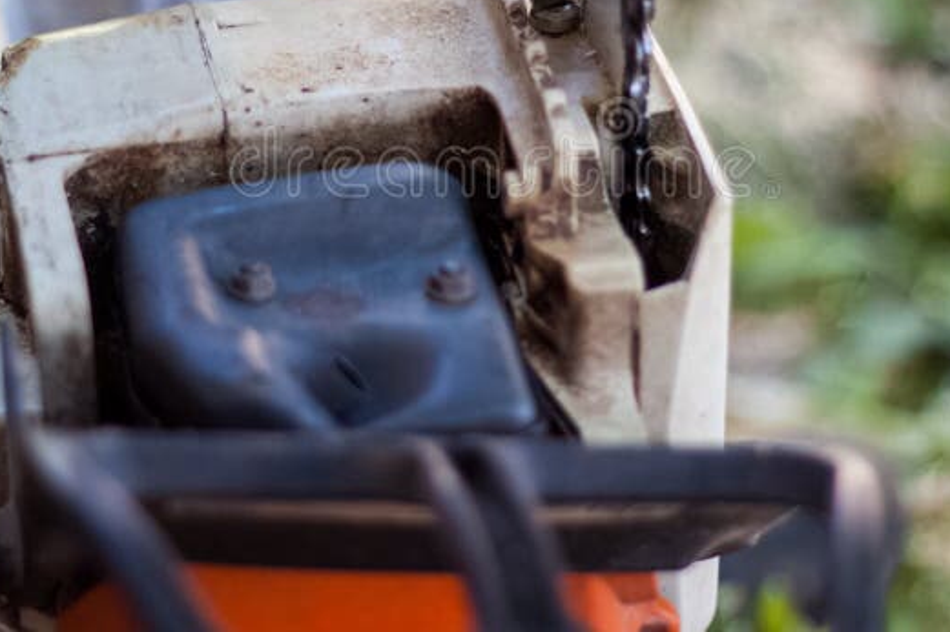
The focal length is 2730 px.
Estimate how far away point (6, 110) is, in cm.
58.4
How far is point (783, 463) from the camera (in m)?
0.48
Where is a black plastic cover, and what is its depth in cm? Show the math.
Position in the image: (321, 306)
Edge pixels: (121, 285), (511, 328)
Size in pixels = √((511 − 121)² + (328 − 285)²) = 392 px
Real size ≈ 7.8 cm
Depth = focal length × real size ÷ size in pixels = 2730 × 7.8 ÷ 392 = 54.3 cm
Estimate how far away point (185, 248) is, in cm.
55.3
